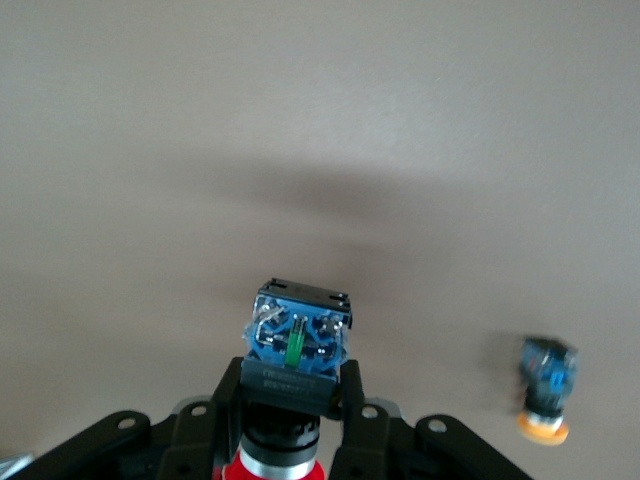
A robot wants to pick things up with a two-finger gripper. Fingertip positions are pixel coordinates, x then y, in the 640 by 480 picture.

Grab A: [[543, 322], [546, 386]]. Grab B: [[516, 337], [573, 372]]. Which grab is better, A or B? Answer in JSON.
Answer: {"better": "B", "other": "finger_hits_object"}

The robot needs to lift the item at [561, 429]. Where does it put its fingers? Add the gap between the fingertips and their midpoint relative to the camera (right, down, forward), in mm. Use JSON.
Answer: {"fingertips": [[501, 389], [571, 399]], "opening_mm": 62, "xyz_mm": [191, 137, 343]}

